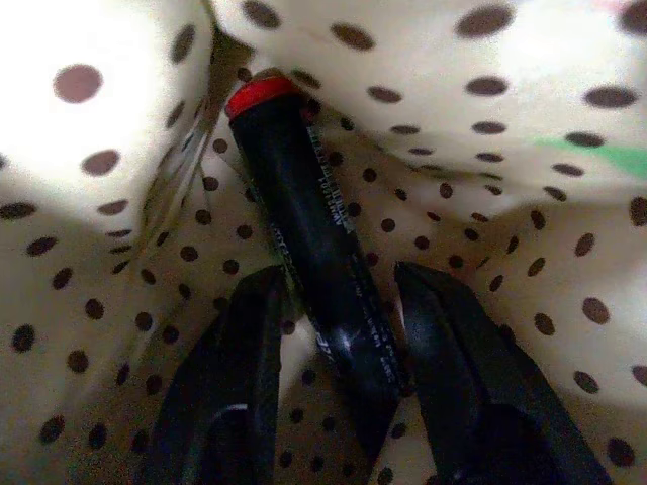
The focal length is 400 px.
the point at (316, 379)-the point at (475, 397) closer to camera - The point at (475, 397).
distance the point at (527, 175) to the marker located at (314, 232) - 49 millimeters.
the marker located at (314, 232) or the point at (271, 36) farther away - The marker located at (314, 232).
